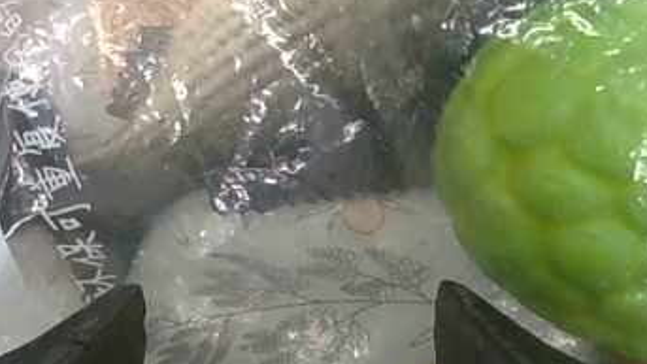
1. Turn this photo upside down. Is the yellow-green fake fruit seen at column 644, row 151 then to the right or left of the gripper?
a) left b) right
a) left
2. If a curtain were drawn across the photo starting from the right edge, would the yellow-green fake fruit seen at column 644, row 151 be hidden before the centre is?
a) yes b) no
a) yes
